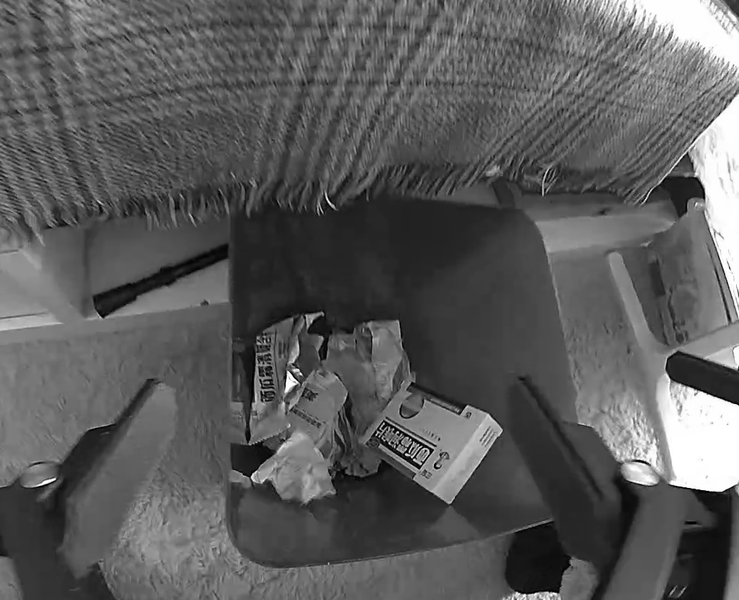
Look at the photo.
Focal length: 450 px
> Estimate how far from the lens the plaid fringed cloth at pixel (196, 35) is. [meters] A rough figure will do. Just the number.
0.10
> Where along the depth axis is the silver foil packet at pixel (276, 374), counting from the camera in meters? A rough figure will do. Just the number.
0.34
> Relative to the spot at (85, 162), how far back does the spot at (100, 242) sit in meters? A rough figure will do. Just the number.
0.22
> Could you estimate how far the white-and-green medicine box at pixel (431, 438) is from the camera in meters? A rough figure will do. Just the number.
0.30
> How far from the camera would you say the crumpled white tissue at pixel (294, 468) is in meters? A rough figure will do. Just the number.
0.31
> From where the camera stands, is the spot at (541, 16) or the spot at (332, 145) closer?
spot at (541, 16)
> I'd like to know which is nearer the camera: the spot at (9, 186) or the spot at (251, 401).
spot at (9, 186)
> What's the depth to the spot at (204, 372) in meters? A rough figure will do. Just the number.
0.39
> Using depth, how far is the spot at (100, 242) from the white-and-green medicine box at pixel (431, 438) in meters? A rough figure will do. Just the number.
0.33
